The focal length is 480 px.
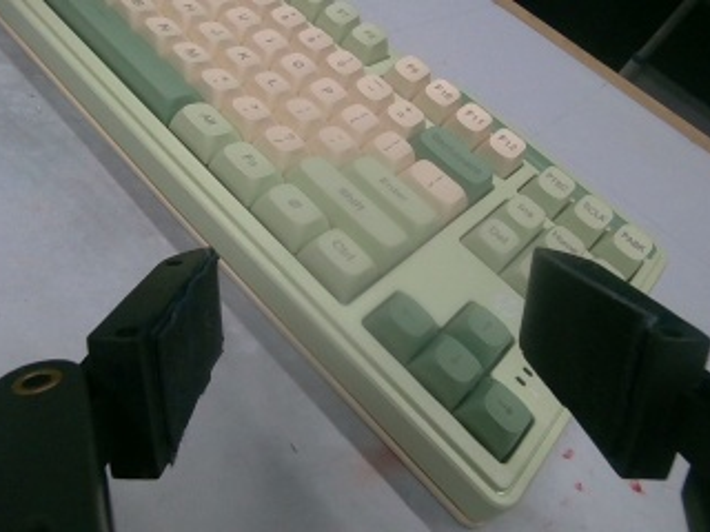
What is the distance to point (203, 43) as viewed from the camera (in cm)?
20.1

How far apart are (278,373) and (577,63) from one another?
388 mm

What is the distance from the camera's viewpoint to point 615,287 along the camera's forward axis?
0.082m

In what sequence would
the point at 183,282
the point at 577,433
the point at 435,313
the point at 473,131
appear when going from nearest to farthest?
the point at 183,282 < the point at 435,313 < the point at 577,433 < the point at 473,131

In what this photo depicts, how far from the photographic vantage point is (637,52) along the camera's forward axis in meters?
1.442

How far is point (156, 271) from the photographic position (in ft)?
0.283

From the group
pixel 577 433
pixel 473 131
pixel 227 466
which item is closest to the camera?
pixel 227 466

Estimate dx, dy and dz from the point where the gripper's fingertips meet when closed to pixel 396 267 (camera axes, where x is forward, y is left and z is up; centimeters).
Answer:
(5.5, -1.0, 0.6)

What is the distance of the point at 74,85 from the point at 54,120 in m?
0.016

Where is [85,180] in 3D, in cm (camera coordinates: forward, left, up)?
(17.2, 9.9, 3.1)

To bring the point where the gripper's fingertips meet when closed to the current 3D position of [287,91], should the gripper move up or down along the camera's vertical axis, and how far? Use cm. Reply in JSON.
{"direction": "up", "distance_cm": 7.7}

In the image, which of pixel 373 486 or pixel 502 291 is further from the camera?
pixel 502 291

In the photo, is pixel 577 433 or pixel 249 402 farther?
pixel 577 433

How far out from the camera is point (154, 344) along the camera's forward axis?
6.8 centimetres

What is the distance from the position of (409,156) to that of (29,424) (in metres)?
0.165

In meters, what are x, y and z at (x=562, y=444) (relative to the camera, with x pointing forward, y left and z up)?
(0.177, -0.075, -0.065)

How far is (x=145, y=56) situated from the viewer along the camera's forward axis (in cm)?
18.2

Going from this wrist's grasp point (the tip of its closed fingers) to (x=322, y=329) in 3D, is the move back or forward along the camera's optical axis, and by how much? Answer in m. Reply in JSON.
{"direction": "forward", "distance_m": 0.035}

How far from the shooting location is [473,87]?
1.045 feet

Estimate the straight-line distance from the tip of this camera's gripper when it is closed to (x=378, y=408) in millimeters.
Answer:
49

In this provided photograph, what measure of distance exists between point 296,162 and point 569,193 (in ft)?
0.374

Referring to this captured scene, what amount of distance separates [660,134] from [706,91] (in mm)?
1313

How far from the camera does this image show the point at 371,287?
16.0 cm

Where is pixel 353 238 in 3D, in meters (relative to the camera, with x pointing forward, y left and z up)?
(0.165, 0.001, 0.009)

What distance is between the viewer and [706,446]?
0.219 ft

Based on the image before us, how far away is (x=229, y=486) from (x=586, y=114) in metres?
0.346

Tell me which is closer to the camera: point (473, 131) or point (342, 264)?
point (342, 264)
